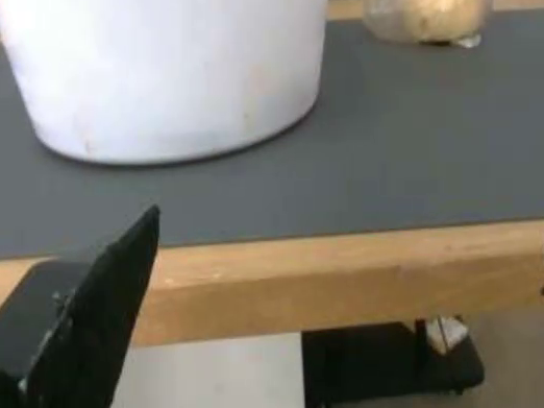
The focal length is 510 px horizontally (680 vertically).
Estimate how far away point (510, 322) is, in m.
1.526
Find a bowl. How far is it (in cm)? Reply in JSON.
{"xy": [157, 40], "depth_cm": 25.1}
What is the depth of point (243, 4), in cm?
26.0
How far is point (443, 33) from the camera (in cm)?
45.3
